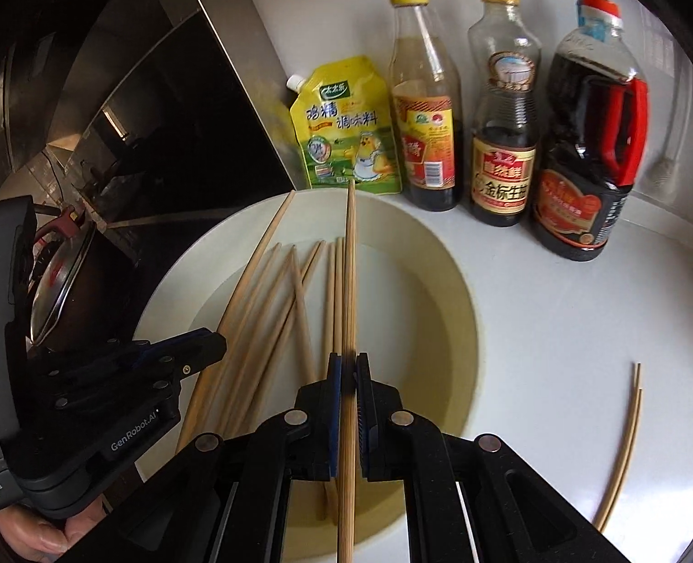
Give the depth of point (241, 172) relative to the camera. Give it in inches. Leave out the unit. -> 13.2
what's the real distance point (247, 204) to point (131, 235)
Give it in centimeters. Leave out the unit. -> 42.5
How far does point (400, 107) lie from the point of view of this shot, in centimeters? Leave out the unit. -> 21.4
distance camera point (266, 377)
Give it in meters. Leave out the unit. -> 0.206
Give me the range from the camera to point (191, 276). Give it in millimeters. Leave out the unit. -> 262
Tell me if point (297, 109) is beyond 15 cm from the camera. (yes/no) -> Yes.
